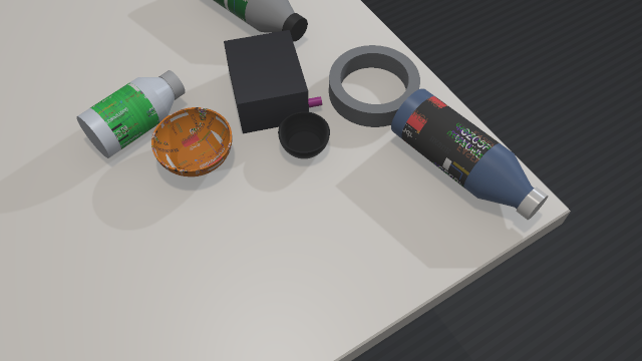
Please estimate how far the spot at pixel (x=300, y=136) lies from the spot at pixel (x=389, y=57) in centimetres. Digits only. 14.2
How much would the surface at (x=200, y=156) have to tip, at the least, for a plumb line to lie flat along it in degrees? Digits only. 90
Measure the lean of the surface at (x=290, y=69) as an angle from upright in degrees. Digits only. 90
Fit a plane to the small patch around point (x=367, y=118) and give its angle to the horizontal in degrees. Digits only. 90
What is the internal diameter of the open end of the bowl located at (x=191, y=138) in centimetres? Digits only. 7.7
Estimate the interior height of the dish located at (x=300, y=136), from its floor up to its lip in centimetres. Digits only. 2.2
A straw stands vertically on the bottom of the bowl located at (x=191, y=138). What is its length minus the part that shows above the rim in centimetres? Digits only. 3.0
